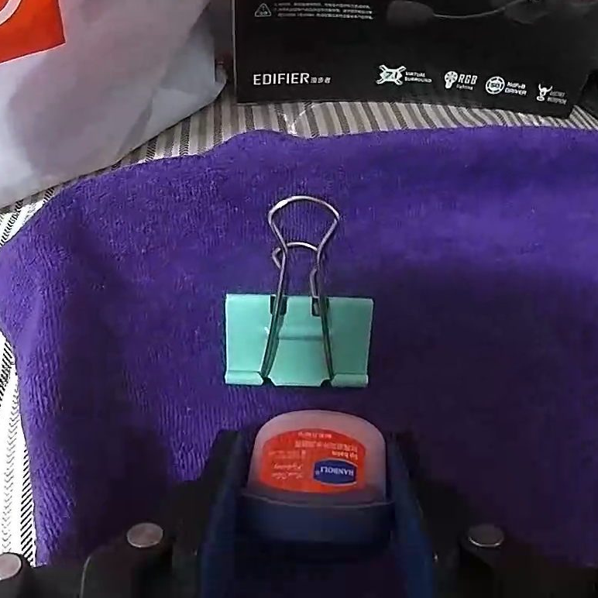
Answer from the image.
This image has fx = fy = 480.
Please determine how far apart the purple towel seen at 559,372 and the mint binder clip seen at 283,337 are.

9.5 cm

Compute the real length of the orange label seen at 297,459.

2.4 cm

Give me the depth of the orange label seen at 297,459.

10.5 cm

